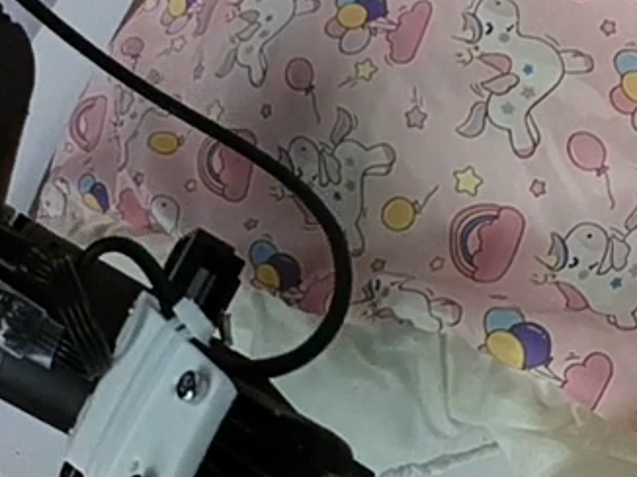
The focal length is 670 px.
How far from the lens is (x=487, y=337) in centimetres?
24.1

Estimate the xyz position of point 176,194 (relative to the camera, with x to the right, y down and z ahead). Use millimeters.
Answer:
(-67, -21, 315)

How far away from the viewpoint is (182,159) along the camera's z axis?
31.5 cm

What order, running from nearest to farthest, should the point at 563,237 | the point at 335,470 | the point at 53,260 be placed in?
the point at 335,470, the point at 53,260, the point at 563,237

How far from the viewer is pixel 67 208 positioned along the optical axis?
0.374 metres

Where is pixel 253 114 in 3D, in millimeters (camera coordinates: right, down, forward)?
(-30, -57, 305)

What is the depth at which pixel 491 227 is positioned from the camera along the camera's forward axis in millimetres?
248

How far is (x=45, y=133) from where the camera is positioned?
64.5 cm

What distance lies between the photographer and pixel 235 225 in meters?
0.299

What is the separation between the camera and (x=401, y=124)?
268 millimetres

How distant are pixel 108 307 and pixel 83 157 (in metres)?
0.201

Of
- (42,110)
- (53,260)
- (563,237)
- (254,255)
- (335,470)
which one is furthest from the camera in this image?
(42,110)

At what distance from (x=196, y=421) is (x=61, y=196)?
0.945 ft

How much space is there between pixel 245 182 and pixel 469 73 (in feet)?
0.354

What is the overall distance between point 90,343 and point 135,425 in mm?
56

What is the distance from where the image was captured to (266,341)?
0.969 feet

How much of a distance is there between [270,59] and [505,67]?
0.112 m

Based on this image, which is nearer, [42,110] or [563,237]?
[563,237]

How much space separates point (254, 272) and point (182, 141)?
7.5 centimetres

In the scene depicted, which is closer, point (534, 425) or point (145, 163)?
point (534, 425)

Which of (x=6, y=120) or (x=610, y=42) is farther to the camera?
(x=610, y=42)

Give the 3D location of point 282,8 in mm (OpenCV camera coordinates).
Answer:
(-19, -111, 312)

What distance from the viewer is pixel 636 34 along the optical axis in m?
0.230
